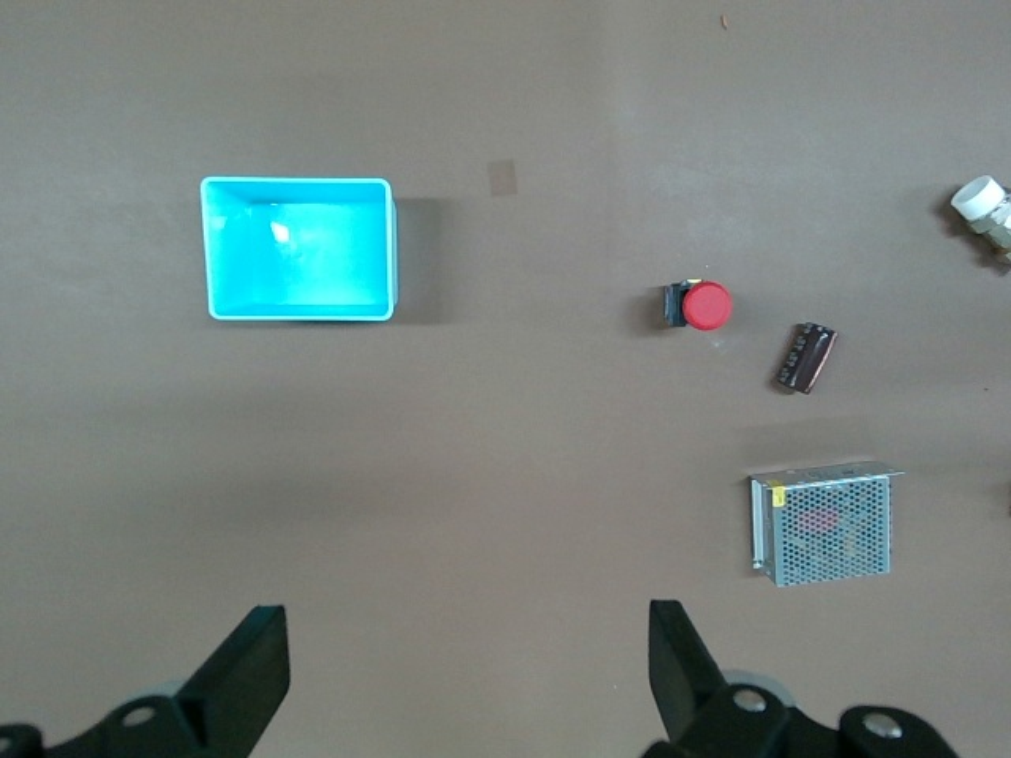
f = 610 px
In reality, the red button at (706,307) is 4cm wide.
